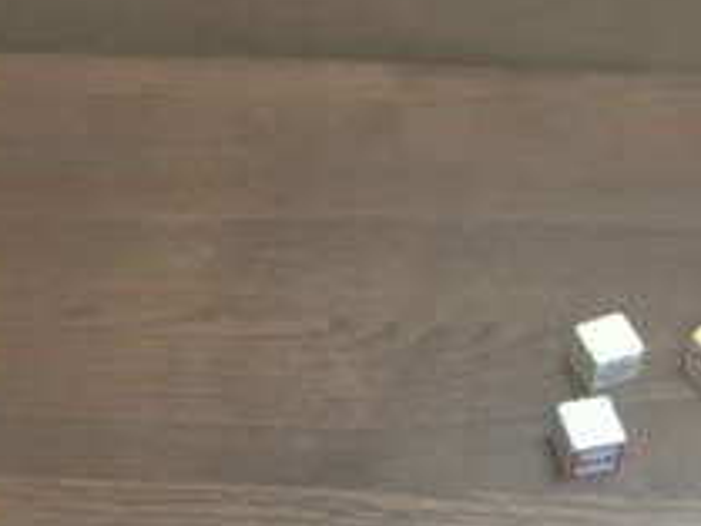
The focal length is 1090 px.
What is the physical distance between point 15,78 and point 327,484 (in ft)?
1.38

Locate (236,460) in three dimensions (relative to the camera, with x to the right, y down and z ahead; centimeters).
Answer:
(-6.3, 11.1, 60.3)

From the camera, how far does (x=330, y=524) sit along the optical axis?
0.57 metres

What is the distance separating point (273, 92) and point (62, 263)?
0.21m

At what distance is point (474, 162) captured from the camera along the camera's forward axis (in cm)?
76.3

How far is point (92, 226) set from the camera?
728mm

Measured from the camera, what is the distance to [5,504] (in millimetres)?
586

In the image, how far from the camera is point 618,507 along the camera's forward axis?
57.8cm

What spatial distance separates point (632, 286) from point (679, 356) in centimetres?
6.1

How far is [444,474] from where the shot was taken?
59.4cm

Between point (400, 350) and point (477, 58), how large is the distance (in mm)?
288

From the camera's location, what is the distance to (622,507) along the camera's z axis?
0.58 m

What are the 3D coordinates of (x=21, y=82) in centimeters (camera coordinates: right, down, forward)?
(-24.0, -13.0, 82.8)

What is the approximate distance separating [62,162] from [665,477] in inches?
17.90

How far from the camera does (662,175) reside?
75.3cm

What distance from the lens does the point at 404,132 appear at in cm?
78.6

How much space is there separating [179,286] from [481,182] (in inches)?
8.51

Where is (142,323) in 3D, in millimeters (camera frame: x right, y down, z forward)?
(-126, 38, 671)
